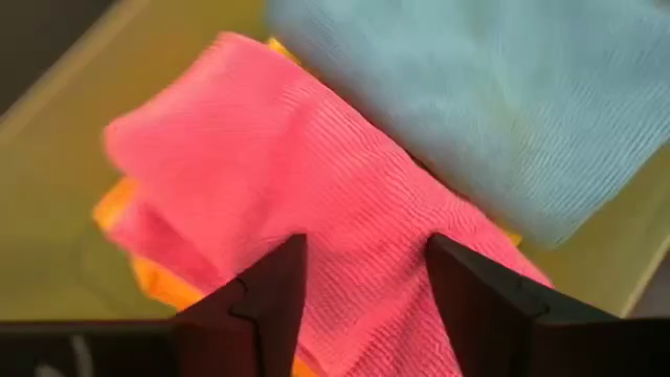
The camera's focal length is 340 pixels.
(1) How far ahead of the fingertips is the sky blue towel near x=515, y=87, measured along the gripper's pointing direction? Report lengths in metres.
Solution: 0.035 m
